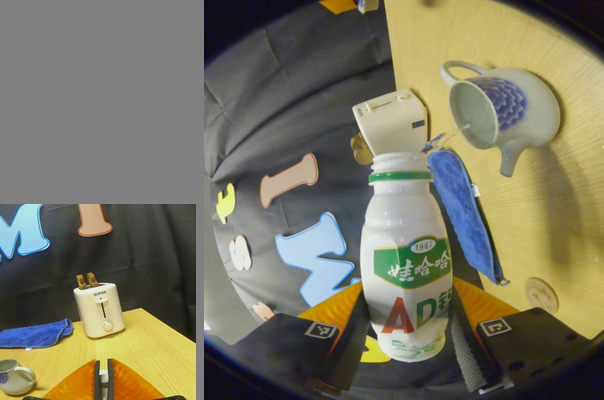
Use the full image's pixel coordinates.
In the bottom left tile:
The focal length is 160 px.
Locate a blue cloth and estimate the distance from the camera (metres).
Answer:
[29, 334], 0.502 metres

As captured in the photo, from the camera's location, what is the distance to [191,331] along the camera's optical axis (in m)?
0.526

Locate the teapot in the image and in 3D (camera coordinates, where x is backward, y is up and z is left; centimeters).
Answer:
(13, 377), at (-20.7, -14.9, 14.4)

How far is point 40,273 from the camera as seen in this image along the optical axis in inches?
25.16

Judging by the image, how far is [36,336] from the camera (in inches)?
18.68

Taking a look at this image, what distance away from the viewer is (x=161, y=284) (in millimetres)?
626

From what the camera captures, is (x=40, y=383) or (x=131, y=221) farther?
(x=131, y=221)

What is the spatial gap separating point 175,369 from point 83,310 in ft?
1.010

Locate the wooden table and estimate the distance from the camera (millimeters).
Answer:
(175, 377), 198 millimeters

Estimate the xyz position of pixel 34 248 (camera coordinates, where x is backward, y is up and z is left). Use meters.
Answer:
(-0.610, 0.267, 0.283)

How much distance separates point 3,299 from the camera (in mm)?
632

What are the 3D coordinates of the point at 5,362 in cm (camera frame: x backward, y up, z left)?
(-24.3, -13.7, 18.1)

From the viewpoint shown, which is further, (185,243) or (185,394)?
(185,243)

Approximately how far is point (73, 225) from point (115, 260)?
0.897 feet

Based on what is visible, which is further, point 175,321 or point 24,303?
point 24,303

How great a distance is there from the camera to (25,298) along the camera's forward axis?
2.126ft

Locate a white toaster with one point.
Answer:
(98, 310)

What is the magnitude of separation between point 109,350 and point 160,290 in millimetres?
413

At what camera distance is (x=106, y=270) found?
0.694m

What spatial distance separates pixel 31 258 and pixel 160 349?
0.631 meters

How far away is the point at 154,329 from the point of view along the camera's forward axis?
0.422 m
